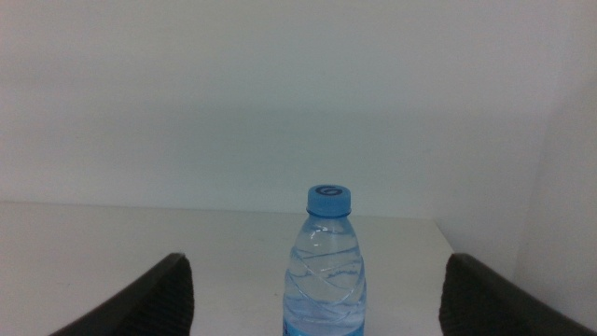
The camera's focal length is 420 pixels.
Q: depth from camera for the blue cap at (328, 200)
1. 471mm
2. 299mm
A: 2
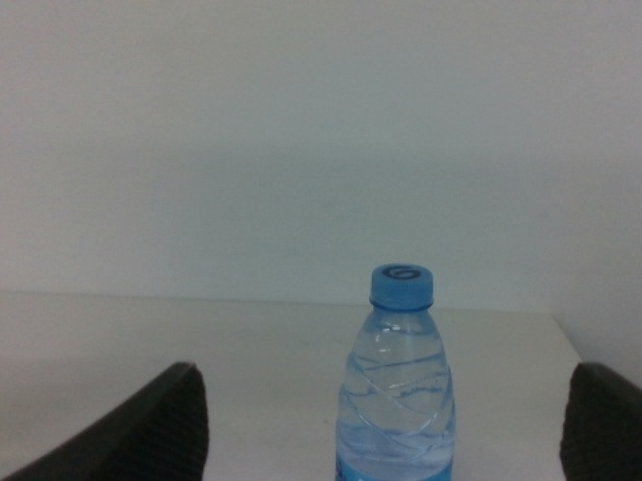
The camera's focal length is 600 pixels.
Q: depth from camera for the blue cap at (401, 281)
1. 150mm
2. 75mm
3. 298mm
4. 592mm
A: 3
